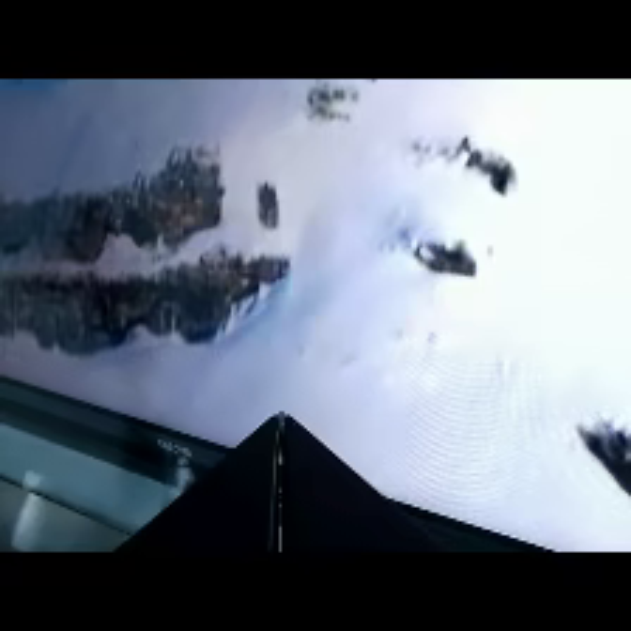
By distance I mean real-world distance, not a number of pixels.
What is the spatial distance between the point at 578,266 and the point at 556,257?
0.011 metres

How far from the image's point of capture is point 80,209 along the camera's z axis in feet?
1.558

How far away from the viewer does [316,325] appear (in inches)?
15.17

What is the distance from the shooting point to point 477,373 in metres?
0.340

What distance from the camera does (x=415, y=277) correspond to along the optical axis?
1.162ft

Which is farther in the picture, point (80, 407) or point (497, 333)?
point (80, 407)

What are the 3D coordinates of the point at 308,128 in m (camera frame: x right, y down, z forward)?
(0.021, -0.132, 0.382)

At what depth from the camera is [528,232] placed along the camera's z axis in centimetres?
32.4

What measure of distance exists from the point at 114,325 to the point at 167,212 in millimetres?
91

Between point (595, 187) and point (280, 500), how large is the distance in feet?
0.759

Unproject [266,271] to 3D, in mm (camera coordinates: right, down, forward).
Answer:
(-5, -49, 401)

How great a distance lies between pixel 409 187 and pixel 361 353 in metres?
0.096

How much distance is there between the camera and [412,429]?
14.11 inches

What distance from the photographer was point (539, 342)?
0.324 m

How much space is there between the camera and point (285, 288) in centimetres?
39.5

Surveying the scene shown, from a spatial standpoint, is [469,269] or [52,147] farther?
[52,147]

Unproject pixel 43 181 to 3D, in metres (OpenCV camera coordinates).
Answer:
(-0.175, -0.129, 0.492)

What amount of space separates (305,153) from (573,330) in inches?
7.08

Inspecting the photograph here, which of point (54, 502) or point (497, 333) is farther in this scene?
point (54, 502)

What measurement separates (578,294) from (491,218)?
0.058 m

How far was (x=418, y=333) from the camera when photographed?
355 mm
